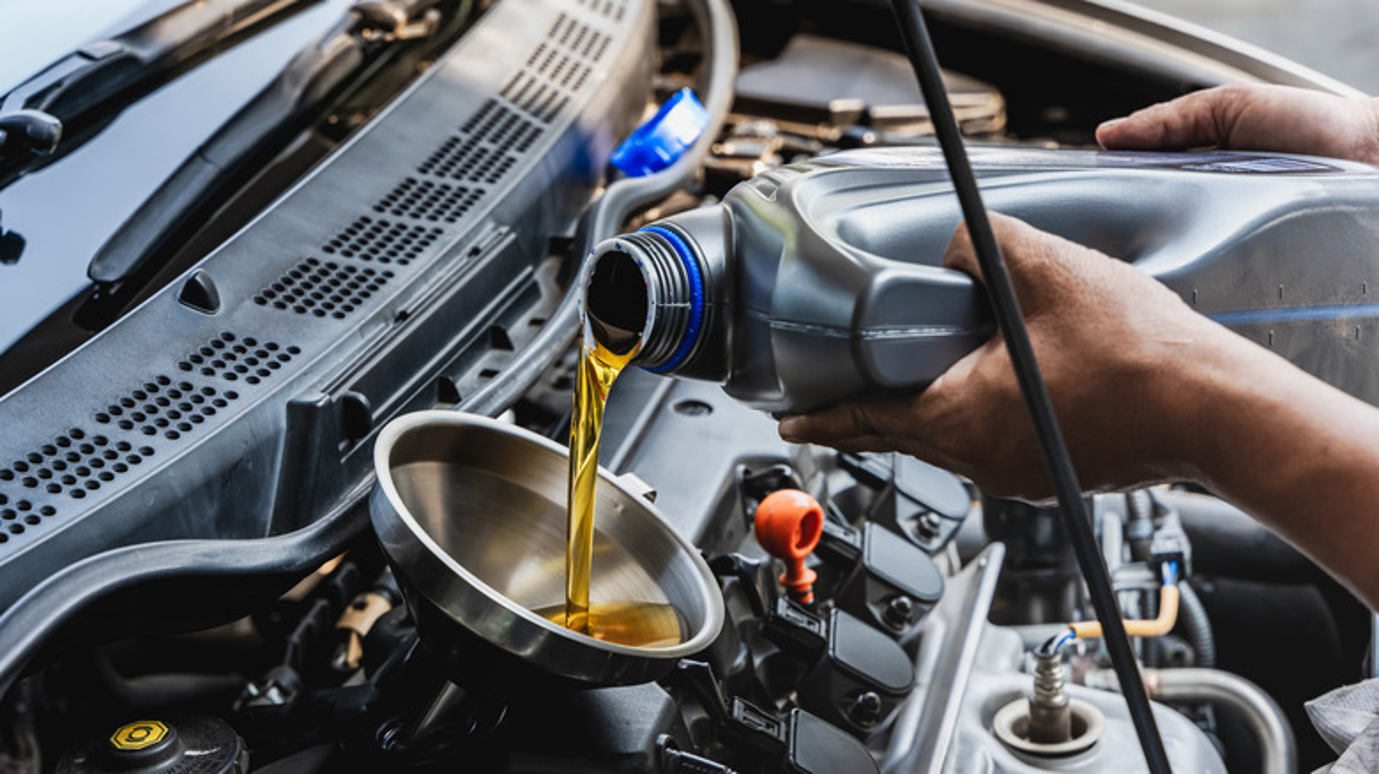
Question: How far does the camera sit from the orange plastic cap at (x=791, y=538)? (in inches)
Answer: 32.7 inches

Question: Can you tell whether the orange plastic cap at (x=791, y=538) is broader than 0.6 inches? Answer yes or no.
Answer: yes

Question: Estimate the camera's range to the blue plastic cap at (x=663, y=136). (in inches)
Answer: 40.7 inches

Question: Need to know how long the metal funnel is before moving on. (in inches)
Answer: 5.4 inches

